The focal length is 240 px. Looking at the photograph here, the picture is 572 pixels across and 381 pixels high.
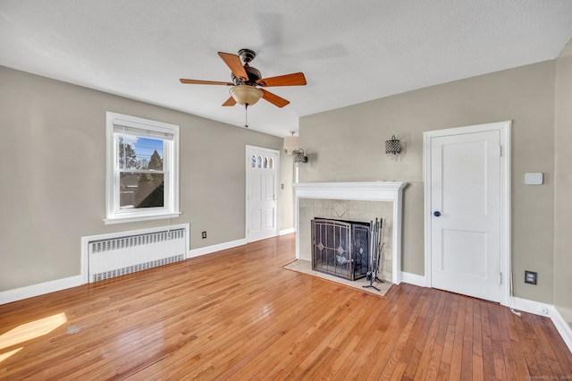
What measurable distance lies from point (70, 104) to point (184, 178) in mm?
1722

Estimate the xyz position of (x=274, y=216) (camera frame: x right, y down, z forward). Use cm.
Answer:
(-27, 65, 591)

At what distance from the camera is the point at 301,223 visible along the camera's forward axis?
4.08 meters

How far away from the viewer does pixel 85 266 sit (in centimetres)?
309

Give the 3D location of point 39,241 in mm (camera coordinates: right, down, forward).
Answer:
(-2865, 588, 2803)

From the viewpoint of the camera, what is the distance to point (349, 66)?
256 cm

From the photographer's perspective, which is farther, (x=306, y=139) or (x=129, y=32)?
(x=306, y=139)

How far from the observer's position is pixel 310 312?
2.43m

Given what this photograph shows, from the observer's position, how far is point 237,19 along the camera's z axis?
1.83 metres

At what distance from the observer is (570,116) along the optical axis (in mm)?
2037

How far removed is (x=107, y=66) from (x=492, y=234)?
452 cm

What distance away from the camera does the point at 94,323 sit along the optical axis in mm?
2234

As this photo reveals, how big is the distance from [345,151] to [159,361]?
3.30 m

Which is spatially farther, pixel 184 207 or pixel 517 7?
pixel 184 207

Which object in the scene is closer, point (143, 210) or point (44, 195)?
point (44, 195)

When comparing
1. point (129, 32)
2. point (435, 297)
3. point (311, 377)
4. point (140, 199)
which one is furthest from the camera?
point (140, 199)

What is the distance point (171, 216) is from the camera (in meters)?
3.94

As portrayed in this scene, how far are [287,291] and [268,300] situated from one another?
0.32 meters

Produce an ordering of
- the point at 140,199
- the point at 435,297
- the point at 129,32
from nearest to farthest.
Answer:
the point at 129,32 < the point at 435,297 < the point at 140,199

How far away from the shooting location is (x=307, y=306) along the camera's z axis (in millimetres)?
2553

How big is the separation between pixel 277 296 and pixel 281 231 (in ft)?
11.1

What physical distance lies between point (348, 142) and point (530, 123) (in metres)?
1.99

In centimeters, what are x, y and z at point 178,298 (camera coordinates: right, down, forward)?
(-122, 122, 273)
